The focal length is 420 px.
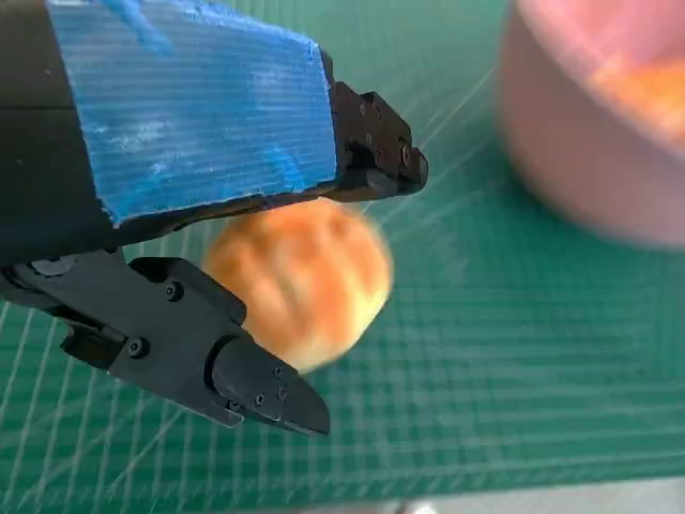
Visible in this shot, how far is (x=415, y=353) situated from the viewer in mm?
183

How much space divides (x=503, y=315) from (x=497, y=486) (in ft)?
0.240

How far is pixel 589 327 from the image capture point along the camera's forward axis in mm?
202

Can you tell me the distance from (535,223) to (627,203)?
0.158ft

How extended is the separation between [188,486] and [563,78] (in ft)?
0.689

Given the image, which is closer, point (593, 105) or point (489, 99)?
point (593, 105)

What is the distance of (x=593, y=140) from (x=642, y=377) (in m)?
0.113

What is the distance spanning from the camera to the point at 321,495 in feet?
0.504

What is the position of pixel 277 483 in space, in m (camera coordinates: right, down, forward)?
(-0.023, 0.082, 0.153)

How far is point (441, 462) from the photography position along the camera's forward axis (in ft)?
0.541

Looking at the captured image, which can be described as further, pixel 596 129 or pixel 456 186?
pixel 456 186

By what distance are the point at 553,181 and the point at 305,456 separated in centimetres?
16.8

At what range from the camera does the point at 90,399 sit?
0.509ft

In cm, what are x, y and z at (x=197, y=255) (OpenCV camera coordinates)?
(-6.5, -0.2, 18.9)

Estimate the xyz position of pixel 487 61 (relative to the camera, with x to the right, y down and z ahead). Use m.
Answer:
(0.097, -0.132, 0.277)

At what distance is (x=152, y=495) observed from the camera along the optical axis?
145 mm

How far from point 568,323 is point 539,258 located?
3.5 cm

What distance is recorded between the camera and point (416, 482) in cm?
16.0

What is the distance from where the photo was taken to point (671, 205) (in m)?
0.169

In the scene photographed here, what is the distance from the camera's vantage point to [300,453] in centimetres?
15.9
